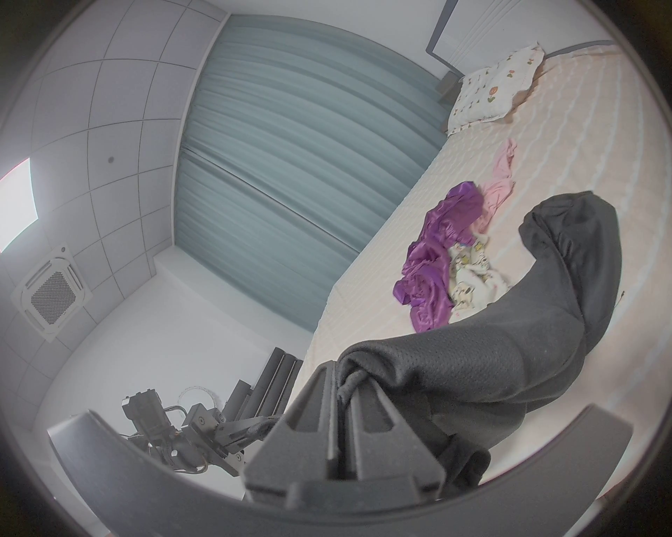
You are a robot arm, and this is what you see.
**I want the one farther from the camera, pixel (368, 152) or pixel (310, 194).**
Pixel (310, 194)

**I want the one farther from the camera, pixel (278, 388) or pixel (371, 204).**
Pixel (278, 388)

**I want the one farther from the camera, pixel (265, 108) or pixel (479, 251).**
Pixel (265, 108)

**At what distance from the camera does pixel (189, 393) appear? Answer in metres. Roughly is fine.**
1.6 m

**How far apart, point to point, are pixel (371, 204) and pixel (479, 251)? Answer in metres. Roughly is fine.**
1.4 m

